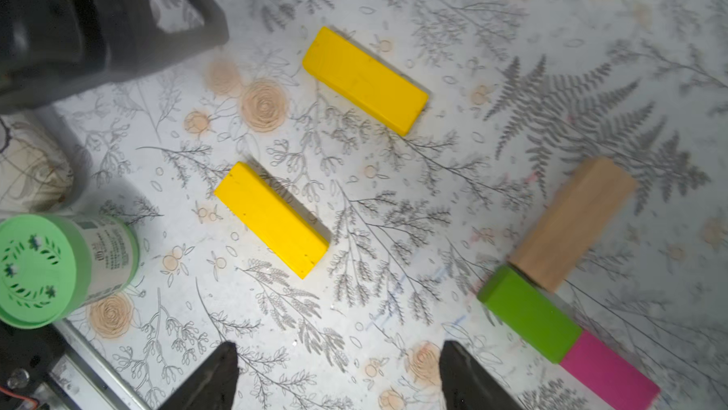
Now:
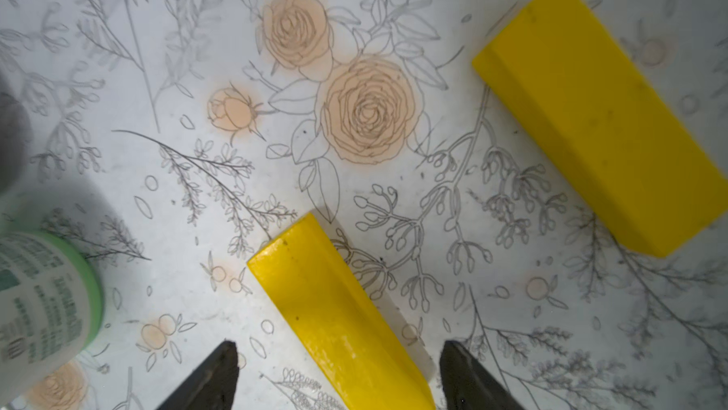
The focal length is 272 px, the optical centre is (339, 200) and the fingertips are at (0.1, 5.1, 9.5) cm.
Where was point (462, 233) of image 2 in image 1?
[325, 153]
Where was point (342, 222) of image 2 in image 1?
[263, 164]
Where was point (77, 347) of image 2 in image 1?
[126, 277]
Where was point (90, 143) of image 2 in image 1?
[124, 158]
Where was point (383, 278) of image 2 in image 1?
[291, 189]
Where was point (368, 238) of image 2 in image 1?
[278, 169]
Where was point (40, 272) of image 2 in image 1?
[105, 225]
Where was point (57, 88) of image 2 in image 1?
[105, 134]
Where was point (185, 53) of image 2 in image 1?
[169, 100]
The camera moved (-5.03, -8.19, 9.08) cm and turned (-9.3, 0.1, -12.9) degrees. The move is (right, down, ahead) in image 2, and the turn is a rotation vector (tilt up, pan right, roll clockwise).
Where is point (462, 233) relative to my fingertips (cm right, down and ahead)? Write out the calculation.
Same point in image 1: (325, 153)
Lens distortion: small
Without the rotation = (325, 153) rotated by (9.3, -0.1, 12.9) degrees = (340, 104)
Disparity in y = 104 - 233 = -129 px
Pixels from centre = 104 - 200 = -96 px
Depth = (focal length * move down - pixels from centre * move ahead) / disparity = (272 * (-8.19) - (-96) * 9.08) / (-129) = (-2227.68 - (-871.68)) / (-129) = -1356 / (-129) = 10.5 cm
Right of the camera = (x - centre x) * depth / focal length = (462 - 339) * 10.5 / 272 = 4.7 cm
Down from the camera = (y - centre y) * depth / focal length = (233 - 200) * 10.5 / 272 = 1.3 cm
Offset = (right, down, depth) - fingertips = (4.7, 1.3, 10.5) - (0.1, 5.1, 9.5) = (4.6, -3.8, 1.0) cm
Between the fingers? no
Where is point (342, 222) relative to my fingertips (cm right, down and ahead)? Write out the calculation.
Same point in image 1: (263, 164)
Lens distortion: small
Without the rotation = (263, 164) rotated by (9.3, -0.1, 12.9) degrees = (275, 101)
Disparity in y = 101 - 222 = -121 px
Pixels from centre = 101 - 200 = -99 px
Depth = (focal length * move down - pixels from centre * move ahead) / disparity = (272 * (-8.19) - (-99) * 9.08) / (-121) = (-2227.68 - (-898.92)) / (-121) = -1328.76 / (-121) = 11.0 cm
Right of the camera = (x - centre x) * depth / focal length = (342 - 339) * 11.0 / 272 = 0.1 cm
Down from the camera = (y - centre y) * depth / focal length = (222 - 200) * 11.0 / 272 = 0.9 cm
Offset = (right, down, depth) - fingertips = (0.1, 0.9, 11.0) - (0.1, 5.1, 9.5) = (0.0, -4.2, 1.5) cm
Between the fingers? no
